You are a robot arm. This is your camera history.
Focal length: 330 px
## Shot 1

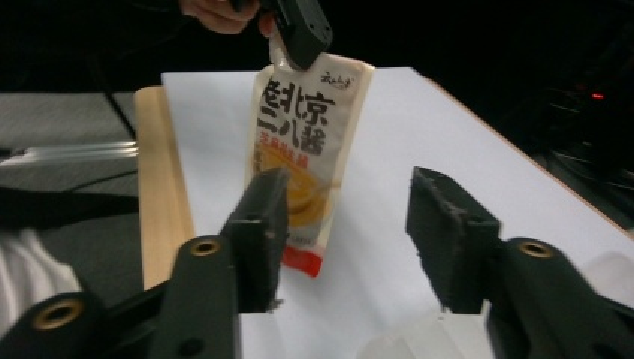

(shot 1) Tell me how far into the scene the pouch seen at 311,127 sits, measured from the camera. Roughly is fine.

0.18 m

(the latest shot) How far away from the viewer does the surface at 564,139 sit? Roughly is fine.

1.81 m

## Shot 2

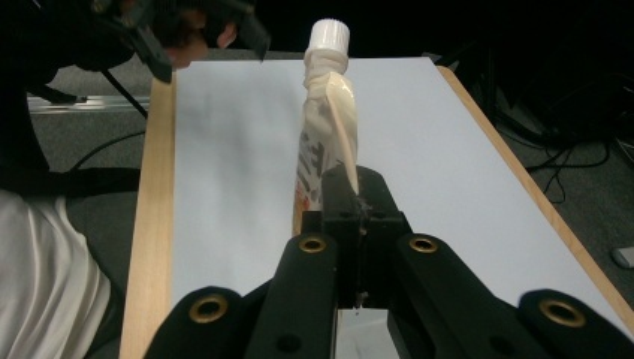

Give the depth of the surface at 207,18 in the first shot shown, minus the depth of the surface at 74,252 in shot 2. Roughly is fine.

-0.15 m

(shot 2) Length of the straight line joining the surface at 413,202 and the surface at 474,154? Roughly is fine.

0.16 m

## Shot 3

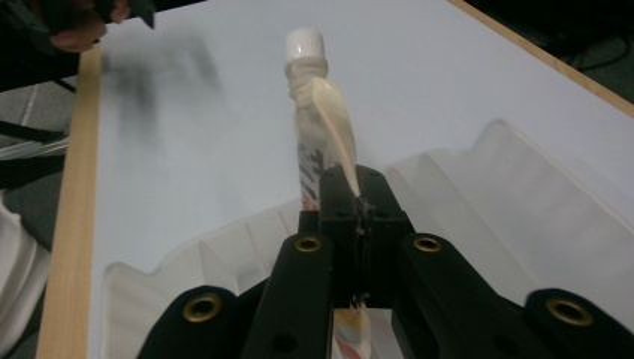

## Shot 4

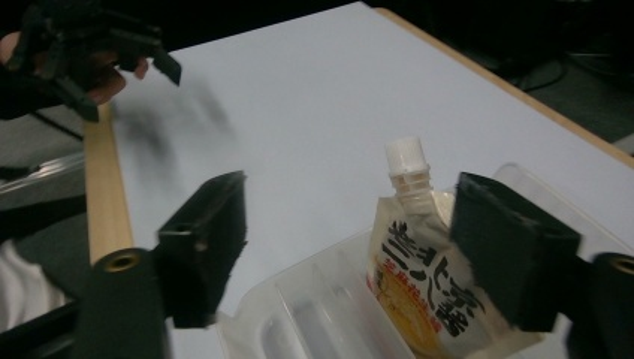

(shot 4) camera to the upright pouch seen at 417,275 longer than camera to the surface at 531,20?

No

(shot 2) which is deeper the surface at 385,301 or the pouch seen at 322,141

The pouch seen at 322,141

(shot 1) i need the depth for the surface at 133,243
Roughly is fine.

0.36 m

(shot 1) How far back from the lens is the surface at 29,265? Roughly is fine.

0.31 m

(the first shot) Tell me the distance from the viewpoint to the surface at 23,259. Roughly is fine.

0.32 m

